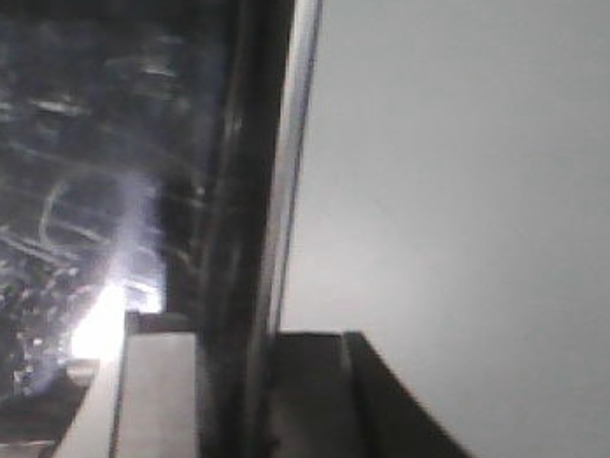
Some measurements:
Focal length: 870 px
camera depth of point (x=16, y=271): 156 mm
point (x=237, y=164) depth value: 153 mm
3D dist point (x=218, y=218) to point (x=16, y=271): 39 mm
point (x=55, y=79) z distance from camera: 160 mm
